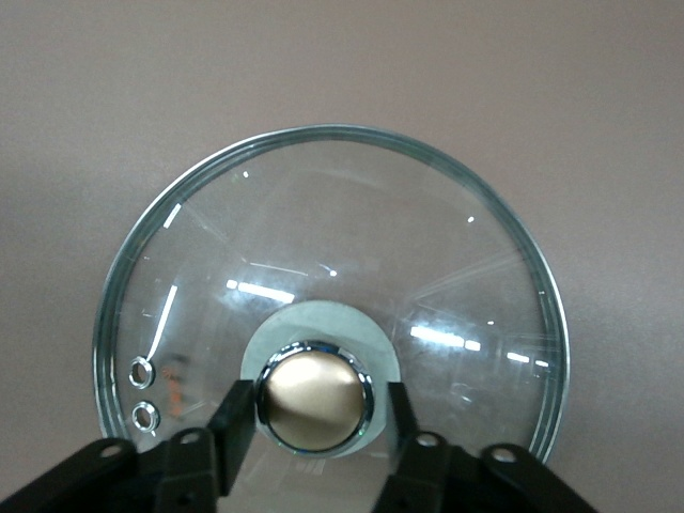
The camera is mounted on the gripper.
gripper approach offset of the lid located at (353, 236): 5.6 centimetres
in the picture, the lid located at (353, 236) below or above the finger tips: above
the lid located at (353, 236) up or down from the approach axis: up
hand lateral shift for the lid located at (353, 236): 1.4 centimetres to the right
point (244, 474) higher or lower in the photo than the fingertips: lower
